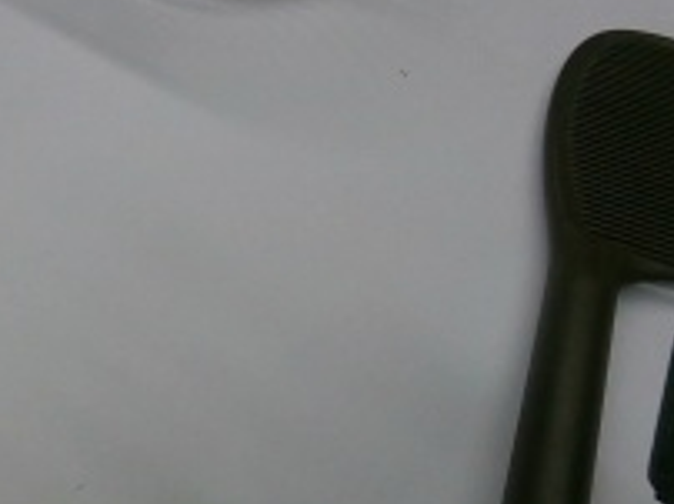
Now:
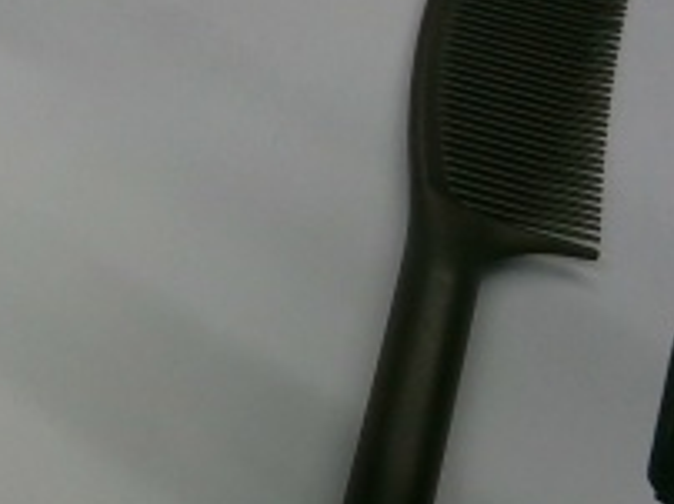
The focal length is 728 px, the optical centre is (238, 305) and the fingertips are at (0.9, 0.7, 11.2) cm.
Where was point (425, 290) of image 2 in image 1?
[572, 295]
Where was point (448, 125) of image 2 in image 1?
[580, 182]
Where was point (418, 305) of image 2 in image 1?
[566, 306]
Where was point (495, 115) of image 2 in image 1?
[618, 178]
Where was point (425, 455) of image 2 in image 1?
[584, 422]
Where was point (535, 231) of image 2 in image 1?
[659, 263]
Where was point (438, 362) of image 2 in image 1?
[591, 349]
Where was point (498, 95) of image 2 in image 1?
[619, 161]
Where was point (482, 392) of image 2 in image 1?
[623, 392]
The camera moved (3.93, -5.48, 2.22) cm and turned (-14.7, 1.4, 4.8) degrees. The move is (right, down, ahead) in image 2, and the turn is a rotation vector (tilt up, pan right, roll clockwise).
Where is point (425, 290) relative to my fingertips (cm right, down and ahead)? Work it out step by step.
In image 1: (572, 295)
Lens distortion: small
With the camera's turn undone = (572, 295) rotated by (14.7, -1.4, -4.8) degrees = (554, 76)
Disparity in y = 76 − 290 = -214 px
Pixels from centre = 76 − 305 = -229 px
Depth = (focal length × move down − pixels from centre × move ahead) ÷ disparity = (728 × (-5.48) − (-229) × 2.22) ÷ (-214) = (-3989.44 − (-508.38)) ÷ (-214) = -3481.06 ÷ (-214) = 16.3 cm
Right of the camera = (x − centre x) × depth ÷ focal length = (425 − 238) × 16.3 ÷ 728 = 4.2 cm
Down from the camera = (y − centre y) × depth ÷ focal length = (290 − 305) × 16.3 ÷ 728 = -0.3 cm
Offset = (right, down, depth) − fingertips = (4.2, -0.3, 16.3) − (0.9, 0.7, 11.2) = (3.3, -1.0, 5.1) cm
Is that point where the fingertips would close? no
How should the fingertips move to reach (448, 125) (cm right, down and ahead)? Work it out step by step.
In image 1: (580, 182)
Lens distortion: small
With the camera's turn undone = (580, 182) rotated by (14.7, -1.4, -4.8) degrees = (566, -52)
Disparity in y = -52 − 125 = -177 px
Pixels from centre = -52 − 305 = -357 px
Depth = (focal length × move down − pixels from centre × move ahead) ÷ disparity = (728 × (-5.48) − (-357) × 2.22) ÷ (-177) = (-3989.44 − (-792.54)) ÷ (-177) = -3196.9 ÷ (-177) = 18.1 cm
Right of the camera = (x − centre x) × depth ÷ focal length = (448 − 238) × 18.1 ÷ 728 = 5.2 cm
Down from the camera = (y − centre y) × depth ÷ focal length = (125 − 305) × 18.1 ÷ 728 = -4.5 cm
Offset = (right, down, depth) − fingertips = (5.2, -4.5, 18.1) − (0.9, 0.7, 11.2) = (4.3, -5.2, 6.9) cm
Is that point where the fingertips would close? no
